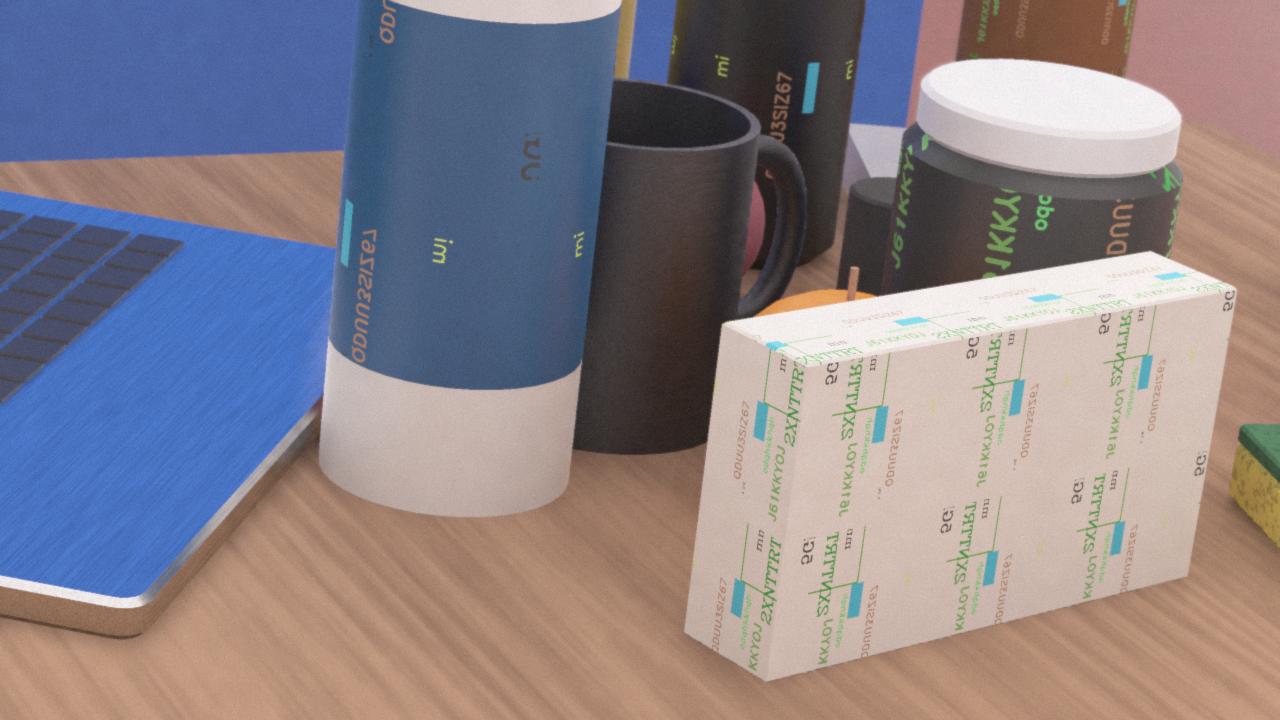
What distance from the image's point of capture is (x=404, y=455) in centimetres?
106.0

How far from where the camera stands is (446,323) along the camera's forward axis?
3.428 ft

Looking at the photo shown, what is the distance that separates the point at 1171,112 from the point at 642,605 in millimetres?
244

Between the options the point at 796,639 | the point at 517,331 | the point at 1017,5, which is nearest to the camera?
the point at 796,639

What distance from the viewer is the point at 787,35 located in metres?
1.28

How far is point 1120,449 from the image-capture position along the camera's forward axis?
3.418ft

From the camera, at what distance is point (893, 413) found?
0.97 m

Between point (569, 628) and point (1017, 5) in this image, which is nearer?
point (569, 628)

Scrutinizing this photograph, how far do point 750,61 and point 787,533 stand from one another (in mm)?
352

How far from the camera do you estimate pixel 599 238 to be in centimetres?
110.3

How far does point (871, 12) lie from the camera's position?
1.79m

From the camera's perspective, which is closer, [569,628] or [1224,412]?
[569,628]

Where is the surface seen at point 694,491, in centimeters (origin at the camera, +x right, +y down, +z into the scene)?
(1.7, 4.0, 110.5)

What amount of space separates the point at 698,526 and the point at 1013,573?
0.323 feet

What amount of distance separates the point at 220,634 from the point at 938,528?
0.653 feet

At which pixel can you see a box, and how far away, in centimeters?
(953, 459), 99.7 centimeters

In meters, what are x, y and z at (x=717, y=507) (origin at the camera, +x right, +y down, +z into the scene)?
(0.021, 0.040, 0.985)

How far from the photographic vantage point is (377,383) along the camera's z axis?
1.06 metres
